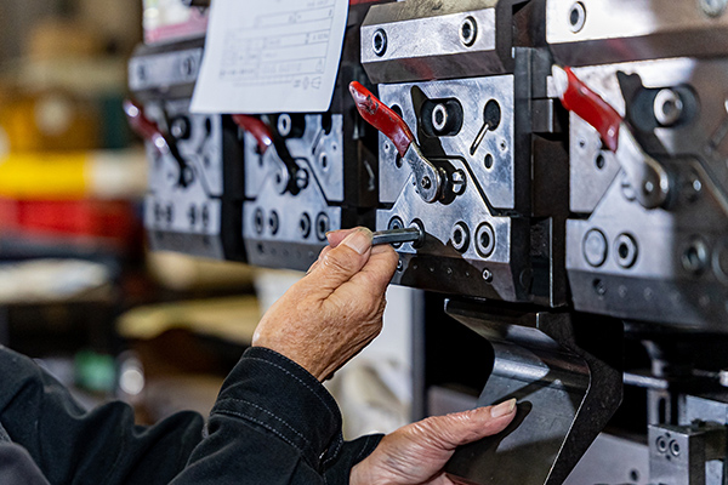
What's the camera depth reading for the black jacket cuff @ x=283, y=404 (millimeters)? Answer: It's about 973 millimetres away.
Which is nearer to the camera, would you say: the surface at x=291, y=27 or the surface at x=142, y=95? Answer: Should be the surface at x=291, y=27.
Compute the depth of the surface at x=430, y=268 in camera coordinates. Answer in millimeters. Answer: Its depth is about 969 millimetres.
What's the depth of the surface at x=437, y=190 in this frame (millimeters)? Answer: It's 945 millimetres away.
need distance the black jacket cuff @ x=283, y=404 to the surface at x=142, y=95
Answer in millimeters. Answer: Just about 454 millimetres.
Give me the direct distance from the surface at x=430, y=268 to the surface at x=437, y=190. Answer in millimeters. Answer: Somewhere around 60 millimetres.
